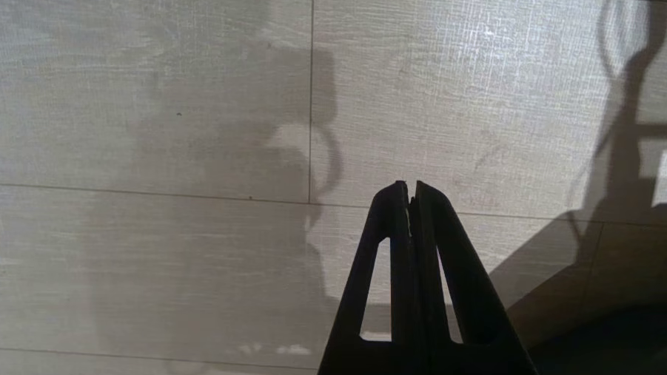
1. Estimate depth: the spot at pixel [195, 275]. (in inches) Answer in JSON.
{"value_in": 19.5}
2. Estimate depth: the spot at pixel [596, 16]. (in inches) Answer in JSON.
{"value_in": 15.1}
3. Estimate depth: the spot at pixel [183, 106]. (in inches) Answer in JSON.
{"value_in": 17.3}
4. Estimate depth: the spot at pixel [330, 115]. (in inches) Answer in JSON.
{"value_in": 17.0}
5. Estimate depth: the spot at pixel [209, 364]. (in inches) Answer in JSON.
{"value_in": 21.0}
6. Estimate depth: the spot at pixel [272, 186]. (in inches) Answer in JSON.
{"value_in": 18.0}
